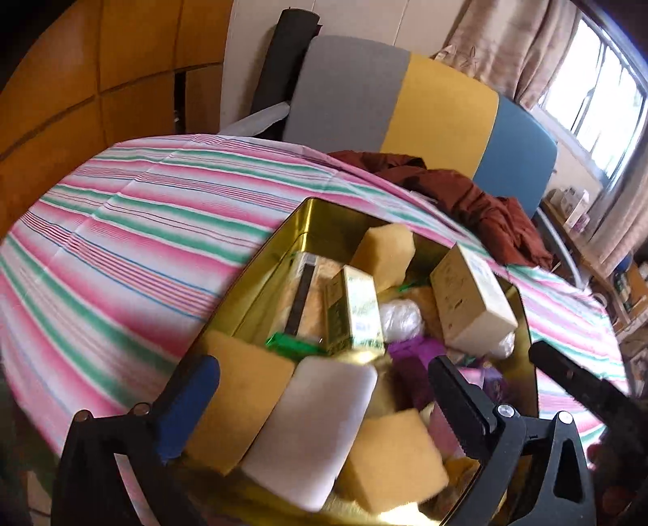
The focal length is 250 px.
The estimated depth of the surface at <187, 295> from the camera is 213 millimetres.
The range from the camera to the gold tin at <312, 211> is 260 millimetres.
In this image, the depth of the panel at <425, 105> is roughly 657 millimetres.
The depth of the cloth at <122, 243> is 233 millimetres.
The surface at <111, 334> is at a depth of 167 millimetres.
